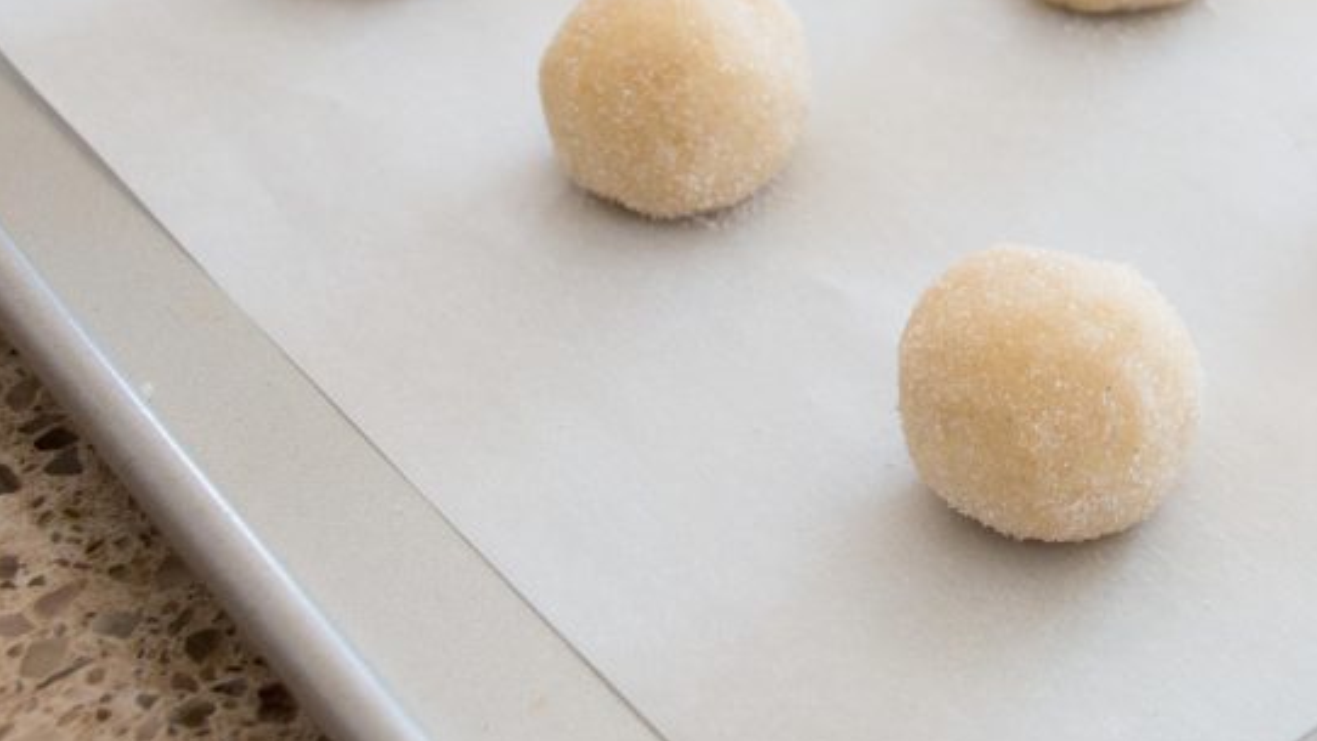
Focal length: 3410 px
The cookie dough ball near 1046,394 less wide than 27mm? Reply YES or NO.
NO.
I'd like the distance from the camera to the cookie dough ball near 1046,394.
0.433m from the camera.
